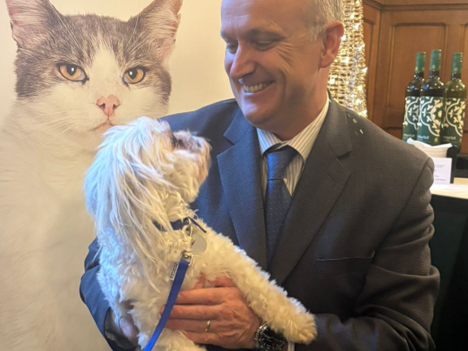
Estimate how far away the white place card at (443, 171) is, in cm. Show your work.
Edges: (441, 157), (441, 184)
True size ≈ 12.1 cm
Size in pixels = 184 - 157 = 27 px
Focal length ≈ 510 px
Depth = focal length · true size / size in pixels = 510 · 12.1 / 27 = 228.6 cm
